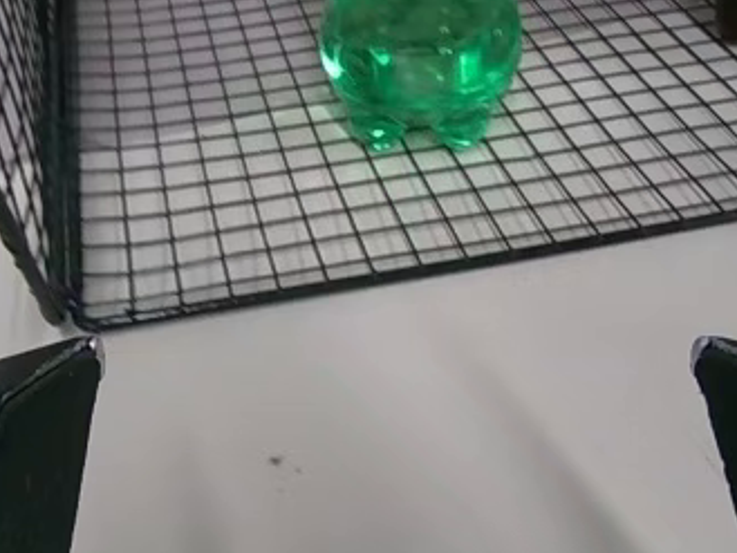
What's the distance to pixel (402, 45) from the camera position? No need to be exact. -> 26 cm
Give me the range from the camera to pixel (691, 204). No need to be exact. -> 26 cm
What distance separates pixel (406, 139) from the camera? No need to be exact. -> 29 cm
Work out how far pixel (225, 135) is from the camera's viewpoint. No need to be exact. -> 30 cm
